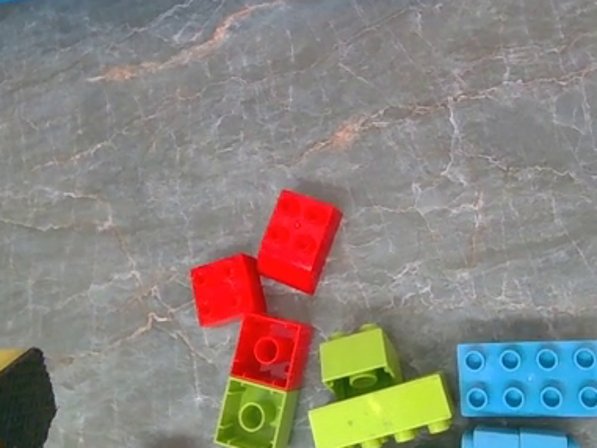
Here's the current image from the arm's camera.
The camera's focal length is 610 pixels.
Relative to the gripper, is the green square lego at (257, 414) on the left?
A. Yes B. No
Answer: A.
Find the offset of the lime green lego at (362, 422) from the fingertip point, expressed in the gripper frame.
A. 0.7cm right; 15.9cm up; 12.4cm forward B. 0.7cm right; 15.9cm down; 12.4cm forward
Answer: B.
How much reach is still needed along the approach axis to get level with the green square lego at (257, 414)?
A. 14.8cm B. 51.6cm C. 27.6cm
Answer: A.
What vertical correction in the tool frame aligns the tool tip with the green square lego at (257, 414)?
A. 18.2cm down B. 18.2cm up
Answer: A.
